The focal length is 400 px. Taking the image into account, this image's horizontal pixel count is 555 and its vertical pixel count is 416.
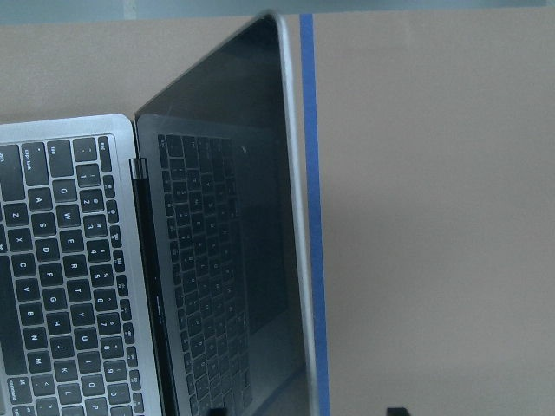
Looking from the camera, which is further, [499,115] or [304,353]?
[499,115]

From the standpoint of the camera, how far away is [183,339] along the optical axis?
0.31 meters

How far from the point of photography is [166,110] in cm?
25.3

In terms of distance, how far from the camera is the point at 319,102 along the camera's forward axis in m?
0.31

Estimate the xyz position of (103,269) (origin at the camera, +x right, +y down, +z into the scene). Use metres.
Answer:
(-0.129, 0.045, 0.298)

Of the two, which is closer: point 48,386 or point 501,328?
point 48,386

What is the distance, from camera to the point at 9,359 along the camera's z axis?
30.0cm

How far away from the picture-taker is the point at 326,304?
329 mm

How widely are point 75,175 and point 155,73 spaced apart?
9.7 centimetres

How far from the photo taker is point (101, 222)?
295 mm

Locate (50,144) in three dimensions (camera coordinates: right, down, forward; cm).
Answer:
(-16.2, -4.7, 28.7)

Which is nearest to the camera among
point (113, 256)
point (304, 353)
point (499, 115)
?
point (304, 353)

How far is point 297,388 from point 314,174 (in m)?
0.19

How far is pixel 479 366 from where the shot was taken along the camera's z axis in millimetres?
339

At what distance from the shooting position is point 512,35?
0.31m

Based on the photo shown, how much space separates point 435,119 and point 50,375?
14.01 inches

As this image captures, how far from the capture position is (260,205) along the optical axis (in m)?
0.19

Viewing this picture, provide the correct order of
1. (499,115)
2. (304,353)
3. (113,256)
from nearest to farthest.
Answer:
(304,353) → (113,256) → (499,115)

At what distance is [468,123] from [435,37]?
72 mm

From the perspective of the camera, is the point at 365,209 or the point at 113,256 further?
the point at 365,209

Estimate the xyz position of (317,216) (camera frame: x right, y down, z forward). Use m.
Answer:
(0.032, 0.005, 0.321)

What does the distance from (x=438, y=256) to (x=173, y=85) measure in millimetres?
242

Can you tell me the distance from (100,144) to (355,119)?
193 mm
